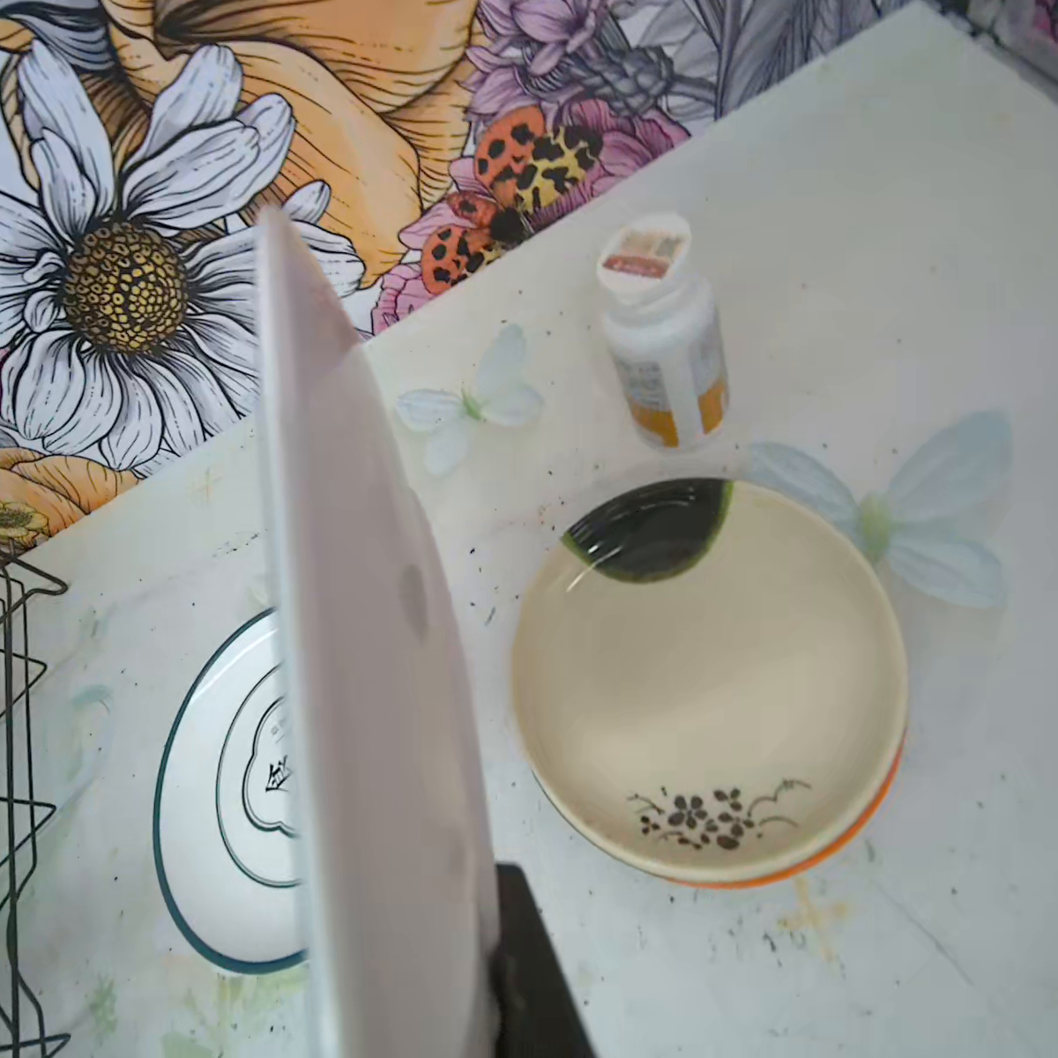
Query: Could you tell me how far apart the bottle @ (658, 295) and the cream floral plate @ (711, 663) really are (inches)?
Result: 5.7 in
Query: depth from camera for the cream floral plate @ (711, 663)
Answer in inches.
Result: 9.8 in
